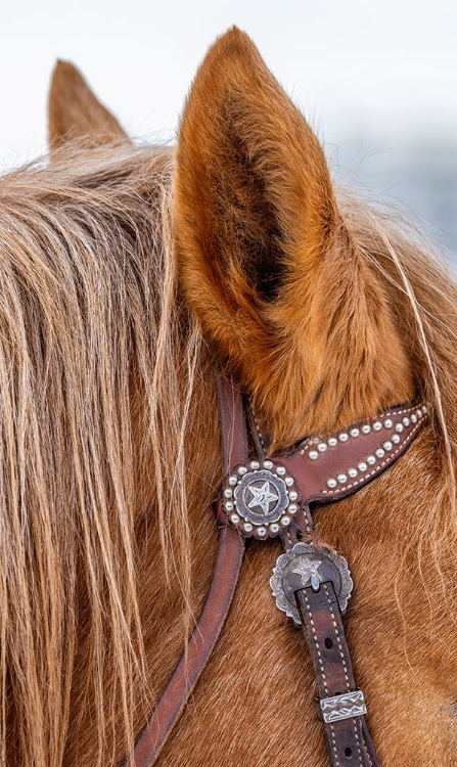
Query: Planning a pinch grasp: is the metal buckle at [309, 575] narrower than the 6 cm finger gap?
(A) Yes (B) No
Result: (A)
